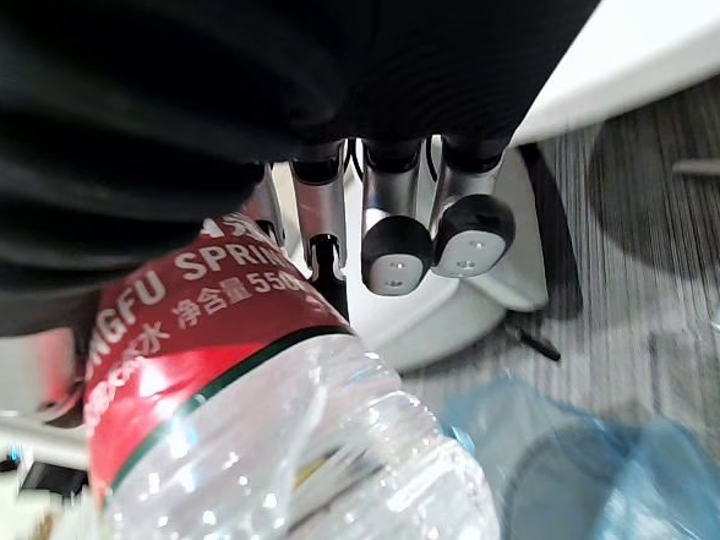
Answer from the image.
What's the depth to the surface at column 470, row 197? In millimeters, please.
114 millimeters

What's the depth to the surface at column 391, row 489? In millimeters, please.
71 millimeters

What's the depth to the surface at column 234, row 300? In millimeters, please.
79 millimeters

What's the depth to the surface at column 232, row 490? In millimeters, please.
64 millimeters

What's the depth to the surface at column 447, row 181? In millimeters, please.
115 millimeters

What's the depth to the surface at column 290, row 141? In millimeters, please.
61 millimeters

